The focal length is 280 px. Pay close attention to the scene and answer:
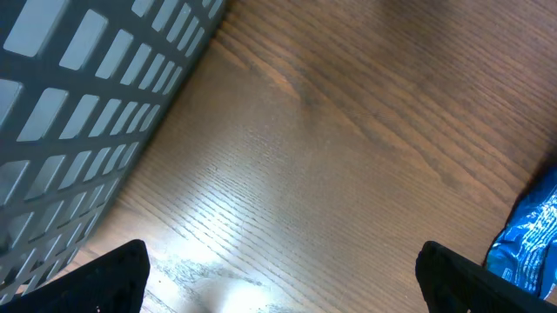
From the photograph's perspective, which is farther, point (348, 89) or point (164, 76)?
point (348, 89)

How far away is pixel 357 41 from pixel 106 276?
274 millimetres

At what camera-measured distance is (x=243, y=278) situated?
0.294m

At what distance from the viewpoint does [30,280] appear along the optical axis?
20.2cm

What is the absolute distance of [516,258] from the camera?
274 millimetres

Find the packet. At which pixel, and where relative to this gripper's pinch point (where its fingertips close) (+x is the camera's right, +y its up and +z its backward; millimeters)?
(531, 243), offset (244, -51, -176)

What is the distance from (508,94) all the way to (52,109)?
1.177 ft

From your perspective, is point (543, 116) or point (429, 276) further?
point (543, 116)

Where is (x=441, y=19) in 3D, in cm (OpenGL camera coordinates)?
(15.6, 13.3, -27.1)

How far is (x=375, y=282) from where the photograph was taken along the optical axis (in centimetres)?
29.0

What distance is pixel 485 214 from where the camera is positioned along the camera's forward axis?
0.926ft

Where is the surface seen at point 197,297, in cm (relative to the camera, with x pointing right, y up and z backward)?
(-8.8, -14.9, -29.7)

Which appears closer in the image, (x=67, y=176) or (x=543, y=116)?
(x=67, y=176)

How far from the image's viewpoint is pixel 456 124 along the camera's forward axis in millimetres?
277

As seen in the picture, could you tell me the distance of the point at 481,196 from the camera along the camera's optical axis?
28.1 centimetres

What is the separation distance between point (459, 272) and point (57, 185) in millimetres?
195

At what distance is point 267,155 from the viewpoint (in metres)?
0.284

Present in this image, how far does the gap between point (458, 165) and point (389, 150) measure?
0.070m
